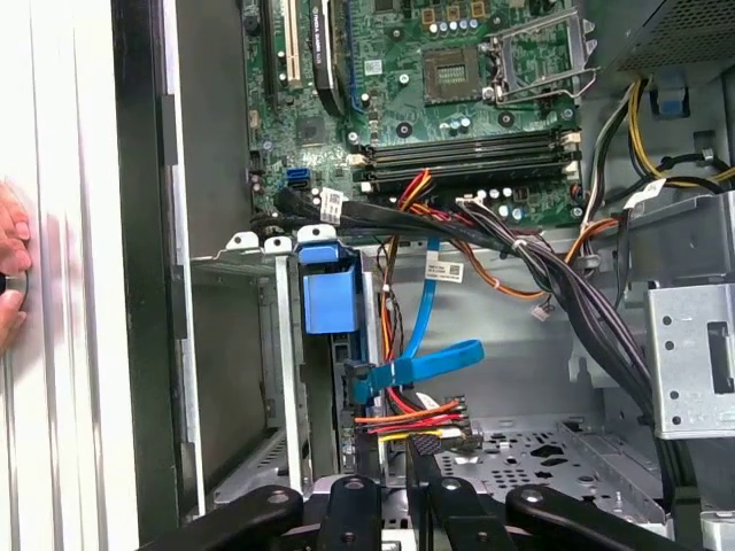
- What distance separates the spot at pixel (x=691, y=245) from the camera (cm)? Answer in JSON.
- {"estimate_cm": 20.7}
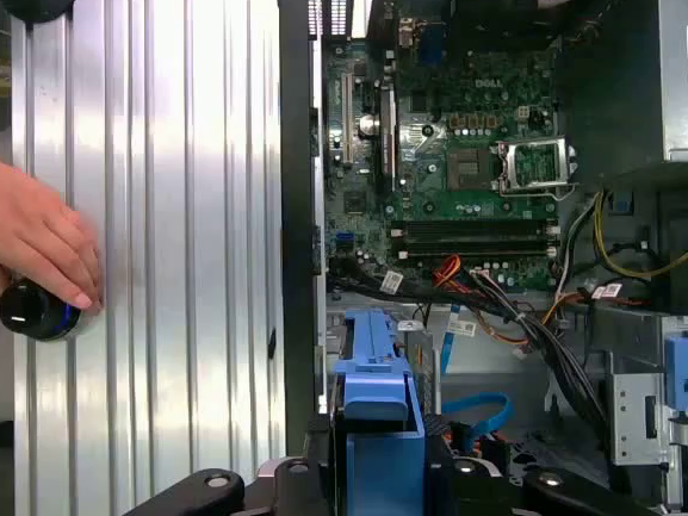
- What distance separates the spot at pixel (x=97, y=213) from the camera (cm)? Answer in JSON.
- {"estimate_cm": 46.7}
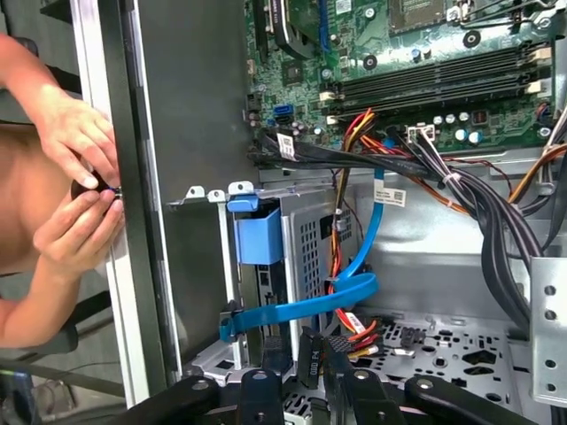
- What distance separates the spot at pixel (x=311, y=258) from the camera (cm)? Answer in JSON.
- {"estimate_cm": 23.4}
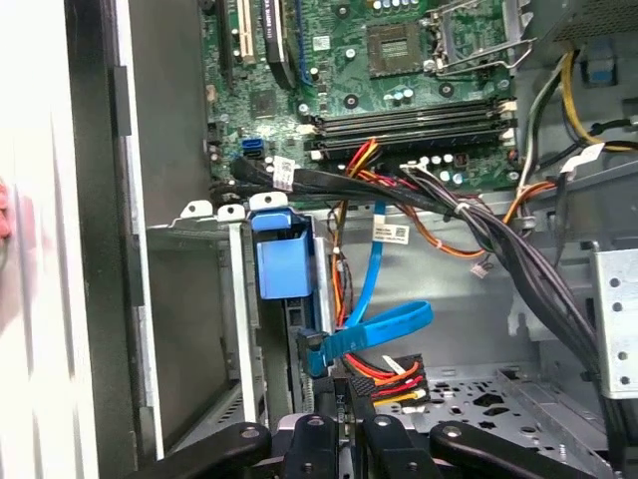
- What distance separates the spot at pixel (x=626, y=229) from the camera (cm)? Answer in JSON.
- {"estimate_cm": 19.0}
